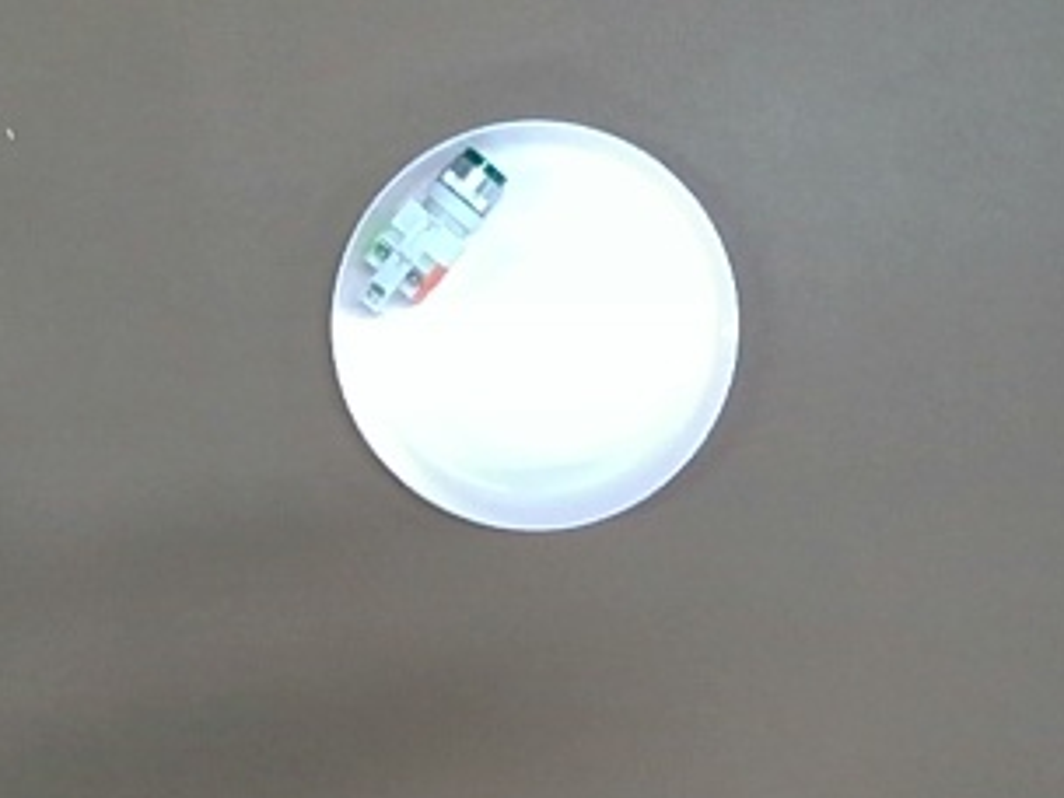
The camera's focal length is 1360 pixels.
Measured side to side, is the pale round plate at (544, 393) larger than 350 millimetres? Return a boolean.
False

